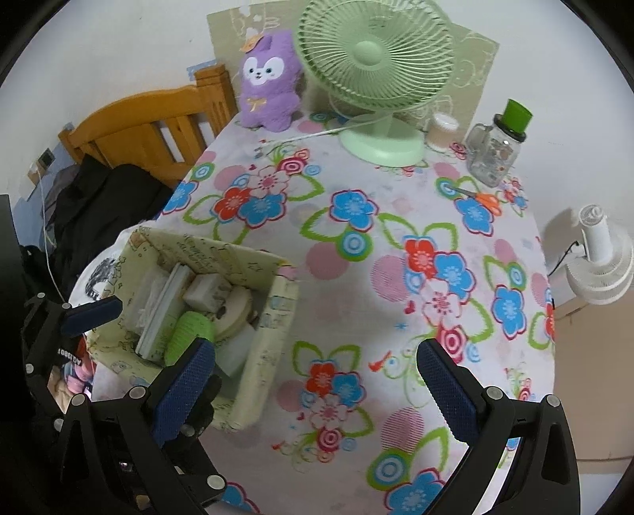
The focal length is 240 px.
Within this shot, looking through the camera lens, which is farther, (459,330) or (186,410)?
(459,330)

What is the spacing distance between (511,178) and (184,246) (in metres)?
0.654

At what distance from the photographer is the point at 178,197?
1.244 ft

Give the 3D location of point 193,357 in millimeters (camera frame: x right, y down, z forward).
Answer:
(-51, 36, 89)

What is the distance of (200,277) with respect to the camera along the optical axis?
26.7 cm

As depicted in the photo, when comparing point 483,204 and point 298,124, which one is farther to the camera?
point 298,124

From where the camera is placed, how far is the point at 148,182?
2.335 ft

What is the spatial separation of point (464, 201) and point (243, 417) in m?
0.449

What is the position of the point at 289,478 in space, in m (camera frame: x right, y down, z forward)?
(-0.028, 0.233, 0.200)

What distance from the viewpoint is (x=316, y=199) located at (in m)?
0.362

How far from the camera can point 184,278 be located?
0.255 metres

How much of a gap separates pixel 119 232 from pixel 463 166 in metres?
0.949

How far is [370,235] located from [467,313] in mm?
175

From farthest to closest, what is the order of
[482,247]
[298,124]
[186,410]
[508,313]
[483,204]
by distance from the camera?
[298,124] → [483,204] → [482,247] → [508,313] → [186,410]

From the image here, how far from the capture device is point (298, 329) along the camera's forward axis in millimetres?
278

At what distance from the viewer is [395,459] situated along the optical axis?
0.206 meters

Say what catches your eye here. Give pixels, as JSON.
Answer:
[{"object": "glass mug", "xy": [491, 158]}]

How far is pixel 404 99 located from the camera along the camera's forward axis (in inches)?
10.01
